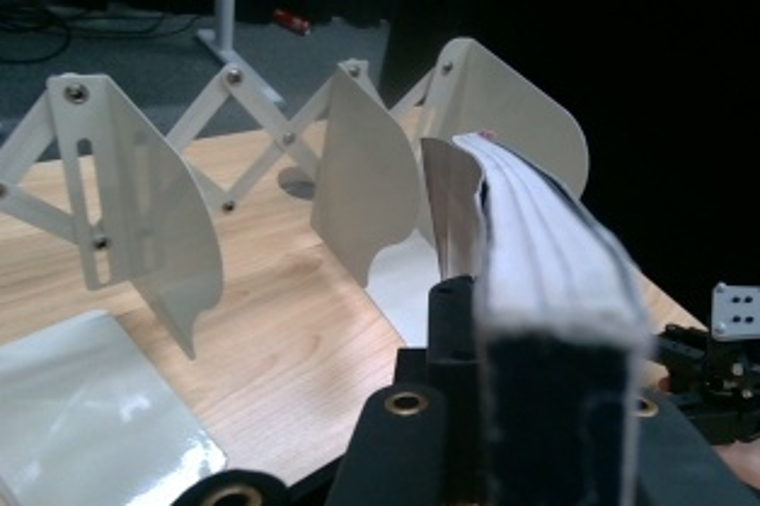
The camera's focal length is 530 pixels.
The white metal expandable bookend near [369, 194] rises 14.2 cm from the table.
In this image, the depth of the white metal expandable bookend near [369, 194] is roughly 33.7 cm.
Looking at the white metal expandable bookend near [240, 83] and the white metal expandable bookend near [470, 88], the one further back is the white metal expandable bookend near [470, 88].
